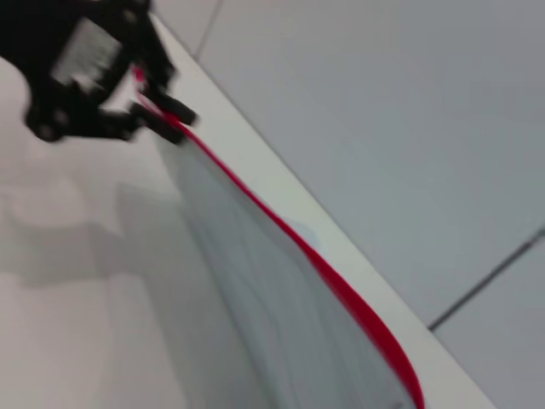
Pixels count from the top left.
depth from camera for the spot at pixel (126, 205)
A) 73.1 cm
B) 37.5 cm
B)
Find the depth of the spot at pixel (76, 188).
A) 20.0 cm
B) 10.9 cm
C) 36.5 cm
C)
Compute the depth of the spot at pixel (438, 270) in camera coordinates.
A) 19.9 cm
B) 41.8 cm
B)
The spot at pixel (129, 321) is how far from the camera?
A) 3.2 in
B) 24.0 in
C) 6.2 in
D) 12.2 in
D)
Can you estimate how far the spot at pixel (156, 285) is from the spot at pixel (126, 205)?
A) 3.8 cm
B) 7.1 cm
B)
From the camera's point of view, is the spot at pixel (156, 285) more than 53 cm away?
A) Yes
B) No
B)
